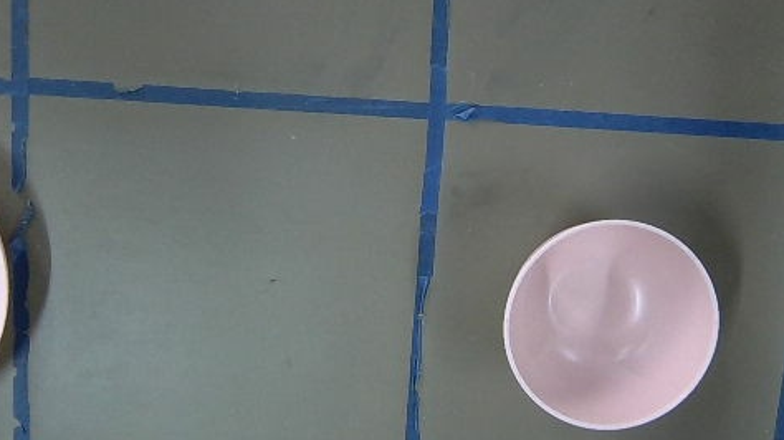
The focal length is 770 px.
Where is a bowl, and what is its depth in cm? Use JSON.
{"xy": [614, 323], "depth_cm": 47.5}
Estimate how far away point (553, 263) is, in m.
0.467
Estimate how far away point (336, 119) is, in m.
0.456
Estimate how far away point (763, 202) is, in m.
0.472
